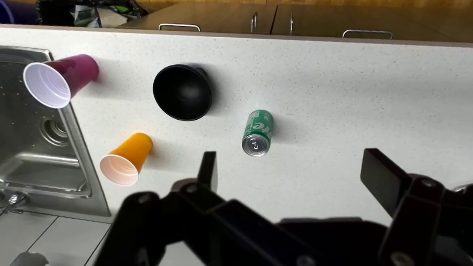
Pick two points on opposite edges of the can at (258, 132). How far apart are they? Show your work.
Real size ≈ 5.4 cm
Edges: (244, 130), (271, 135)
Apparent size = √((271 - 244)² + (135 - 130)²) = 27 px
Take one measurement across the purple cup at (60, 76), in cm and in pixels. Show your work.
Real size ≈ 8.7 cm
Edges: (58, 59), (66, 105)
Apparent size = √((66 - 58)² + (105 - 59)²) = 47 px
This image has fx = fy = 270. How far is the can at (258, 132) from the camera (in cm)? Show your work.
Depth = focal length × real size / apparent size = 270 × 5.4 / 27 = 54.0 cm
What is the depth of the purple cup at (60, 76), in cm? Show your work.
Depth = focal length × real size / apparent size = 270 × 8.7 / 47 = 50.0 cm
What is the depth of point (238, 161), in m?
0.69
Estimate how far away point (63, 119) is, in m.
0.70
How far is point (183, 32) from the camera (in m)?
0.56
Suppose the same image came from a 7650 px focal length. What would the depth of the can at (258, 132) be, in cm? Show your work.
Depth = focal length × real size / apparent size = 7650 × 5.4 / 27 = 1530.0 cm
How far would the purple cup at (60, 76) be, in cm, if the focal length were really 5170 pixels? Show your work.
Depth = focal length × real size / apparent size = 5170 × 8.7 / 47 = 957.0 cm
